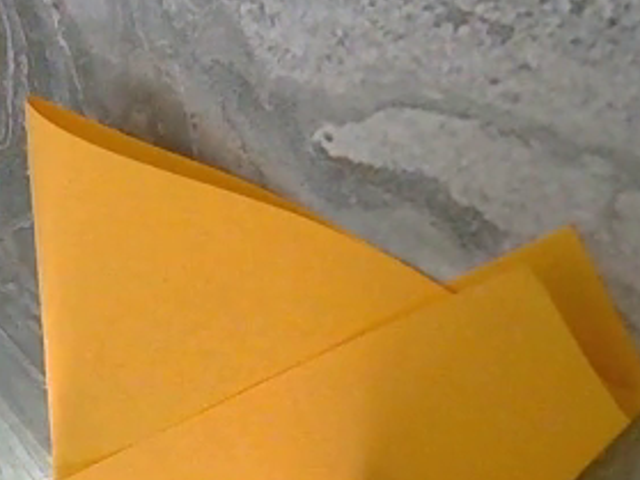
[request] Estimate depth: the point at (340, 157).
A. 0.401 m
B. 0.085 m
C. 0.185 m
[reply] B
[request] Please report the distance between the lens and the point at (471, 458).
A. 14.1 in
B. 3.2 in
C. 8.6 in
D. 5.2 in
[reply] B
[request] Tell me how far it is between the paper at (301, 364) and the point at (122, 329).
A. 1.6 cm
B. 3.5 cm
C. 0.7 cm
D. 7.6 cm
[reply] B
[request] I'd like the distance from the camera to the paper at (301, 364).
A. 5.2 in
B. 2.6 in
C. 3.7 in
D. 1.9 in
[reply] C
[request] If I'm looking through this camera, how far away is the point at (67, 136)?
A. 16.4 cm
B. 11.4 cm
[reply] B
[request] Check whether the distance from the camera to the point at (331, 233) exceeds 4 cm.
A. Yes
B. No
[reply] A
